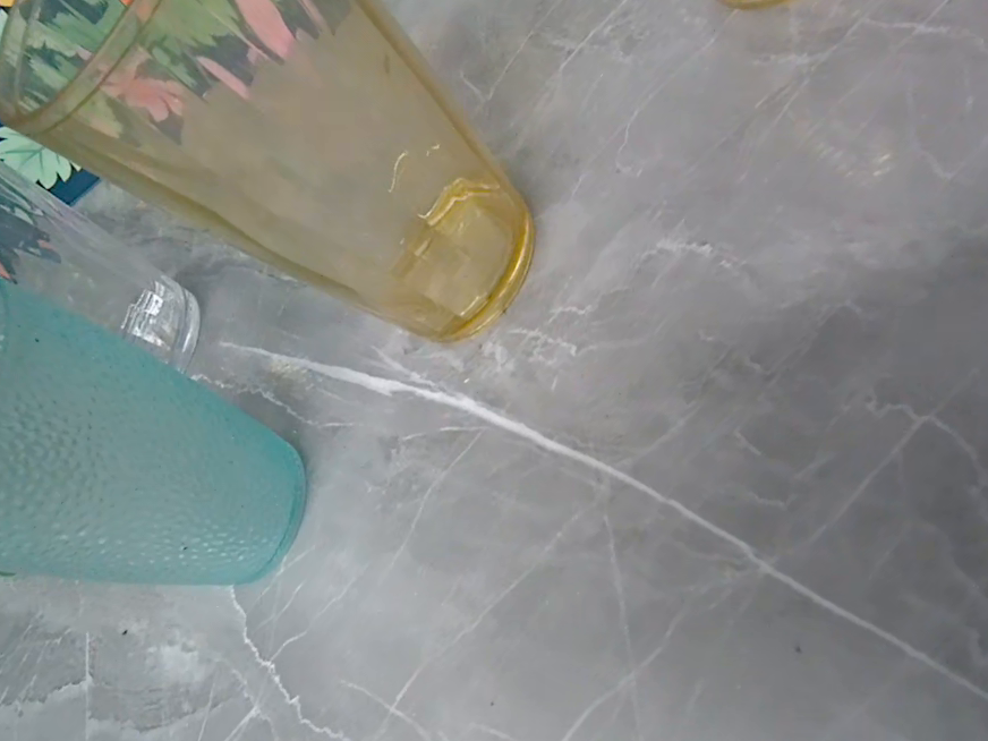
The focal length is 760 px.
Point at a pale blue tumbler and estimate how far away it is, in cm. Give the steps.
Pixel: (67, 461)
Opposite edges: (73, 578), (108, 331)
Span in the image = sqrt((108 - 73)^2 + (578 - 331)^2) = 249 px
Physical span ≈ 7.2 cm
Distance = focal length * physical span / span in the image = 760 * 7.2 / 249 = 22.0 cm
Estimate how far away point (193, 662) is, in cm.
30.4
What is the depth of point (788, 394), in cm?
19.7
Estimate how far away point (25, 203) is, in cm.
31.2
